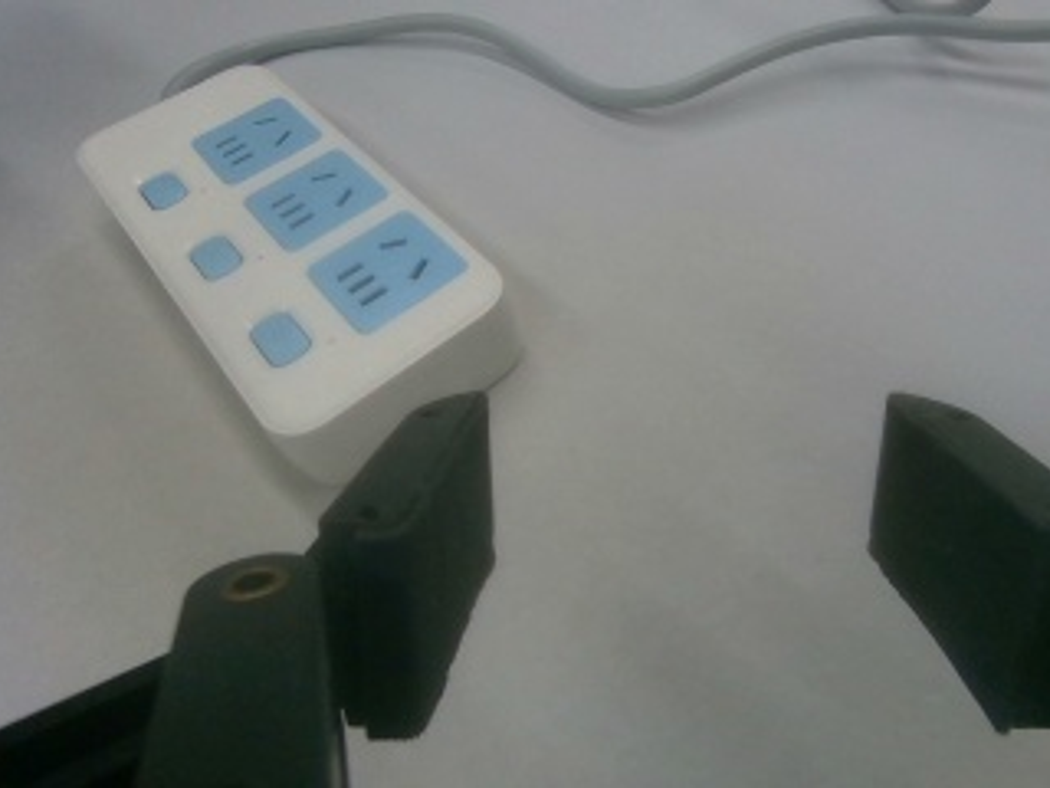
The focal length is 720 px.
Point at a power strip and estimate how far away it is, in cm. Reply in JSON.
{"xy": [339, 303], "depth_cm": 18.9}
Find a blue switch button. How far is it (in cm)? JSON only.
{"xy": [283, 343], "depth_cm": 18.3}
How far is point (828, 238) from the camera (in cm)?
23.0
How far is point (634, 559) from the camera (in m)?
0.176
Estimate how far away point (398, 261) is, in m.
0.196
